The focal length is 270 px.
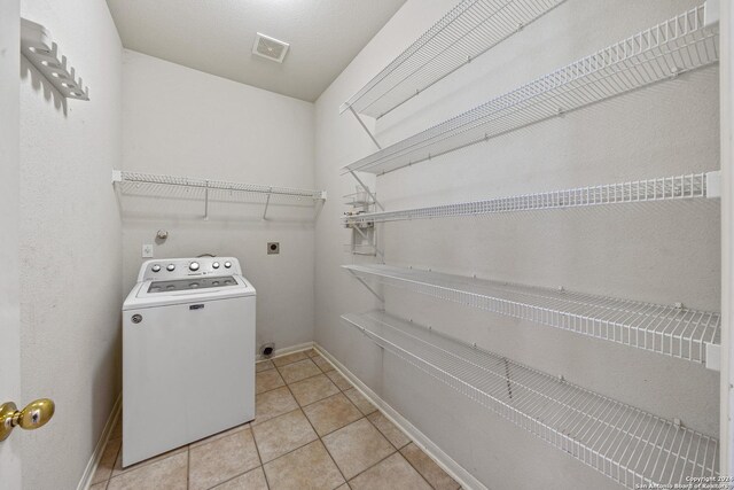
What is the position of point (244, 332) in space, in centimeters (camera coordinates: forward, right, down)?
(174, -78, 56)

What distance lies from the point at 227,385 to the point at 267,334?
974mm

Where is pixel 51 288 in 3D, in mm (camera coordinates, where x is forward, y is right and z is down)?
(1026, -1190, 164)

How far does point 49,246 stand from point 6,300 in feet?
2.51

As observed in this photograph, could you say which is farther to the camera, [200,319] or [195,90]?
[195,90]

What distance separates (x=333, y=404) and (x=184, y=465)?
902 millimetres

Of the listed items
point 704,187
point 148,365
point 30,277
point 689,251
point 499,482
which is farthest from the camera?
point 148,365

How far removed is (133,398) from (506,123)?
7.43ft

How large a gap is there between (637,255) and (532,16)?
0.96 meters

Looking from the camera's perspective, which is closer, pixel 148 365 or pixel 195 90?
pixel 148 365

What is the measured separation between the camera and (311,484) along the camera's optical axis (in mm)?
1371

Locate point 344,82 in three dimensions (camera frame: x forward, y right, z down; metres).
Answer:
(2.32, -0.19, -1.39)

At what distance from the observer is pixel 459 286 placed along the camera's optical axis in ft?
3.85

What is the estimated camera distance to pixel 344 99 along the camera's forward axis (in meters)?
2.33

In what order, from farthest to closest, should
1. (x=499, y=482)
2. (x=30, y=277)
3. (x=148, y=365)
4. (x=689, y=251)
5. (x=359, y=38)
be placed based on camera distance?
(x=359, y=38) > (x=148, y=365) > (x=499, y=482) > (x=30, y=277) > (x=689, y=251)

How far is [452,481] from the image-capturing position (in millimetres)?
1364

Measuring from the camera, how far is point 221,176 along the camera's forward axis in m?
2.43

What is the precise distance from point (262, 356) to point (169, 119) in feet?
7.29

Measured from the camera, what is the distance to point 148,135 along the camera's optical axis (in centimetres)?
215

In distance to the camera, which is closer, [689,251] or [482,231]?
[689,251]

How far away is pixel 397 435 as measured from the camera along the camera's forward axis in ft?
5.50

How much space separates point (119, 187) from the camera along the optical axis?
2012mm

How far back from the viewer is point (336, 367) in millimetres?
2490
